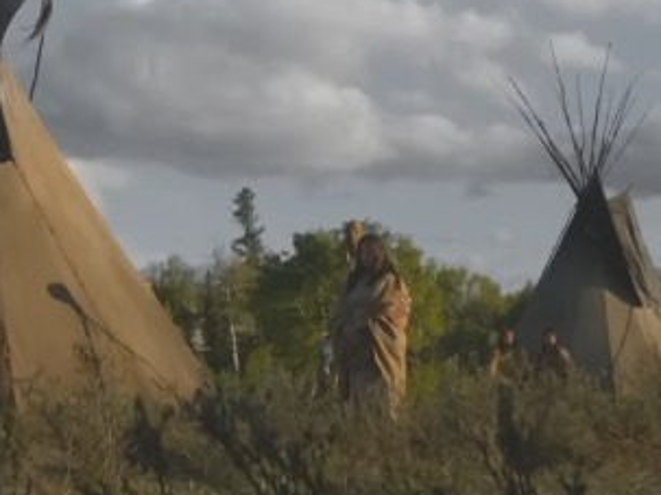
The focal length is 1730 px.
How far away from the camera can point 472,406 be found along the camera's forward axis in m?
7.43

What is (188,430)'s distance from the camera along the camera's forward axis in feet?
25.0

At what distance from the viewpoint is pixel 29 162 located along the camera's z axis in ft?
41.2

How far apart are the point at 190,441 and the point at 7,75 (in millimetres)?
6116

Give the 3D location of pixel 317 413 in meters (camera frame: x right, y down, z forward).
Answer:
(-0.05, 0.64, 6.72)

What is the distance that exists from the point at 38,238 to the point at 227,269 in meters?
39.6

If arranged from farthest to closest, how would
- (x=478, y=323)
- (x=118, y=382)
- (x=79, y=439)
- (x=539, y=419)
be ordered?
(x=478, y=323), (x=118, y=382), (x=79, y=439), (x=539, y=419)

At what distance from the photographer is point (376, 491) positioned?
236 inches

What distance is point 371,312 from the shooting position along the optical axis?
37.8ft

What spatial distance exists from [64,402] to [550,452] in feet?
8.70

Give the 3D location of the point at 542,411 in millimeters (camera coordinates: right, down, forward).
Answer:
(750, 582, 6317)

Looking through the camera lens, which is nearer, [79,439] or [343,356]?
[79,439]

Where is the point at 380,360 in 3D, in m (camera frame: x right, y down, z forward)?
(0.33, 0.75, 11.56)

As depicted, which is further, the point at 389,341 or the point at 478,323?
the point at 478,323

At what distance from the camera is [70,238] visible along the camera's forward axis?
40.5 feet

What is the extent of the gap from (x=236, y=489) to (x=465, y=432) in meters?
0.97

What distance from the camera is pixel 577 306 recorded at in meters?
18.2

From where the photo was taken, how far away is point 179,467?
7.26 meters

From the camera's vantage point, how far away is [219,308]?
4872 centimetres

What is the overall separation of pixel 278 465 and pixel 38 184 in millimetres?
7829

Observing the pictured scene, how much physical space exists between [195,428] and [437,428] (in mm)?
1061

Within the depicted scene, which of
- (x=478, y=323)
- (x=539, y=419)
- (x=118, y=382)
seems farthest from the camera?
(x=478, y=323)

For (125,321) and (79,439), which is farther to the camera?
(125,321)
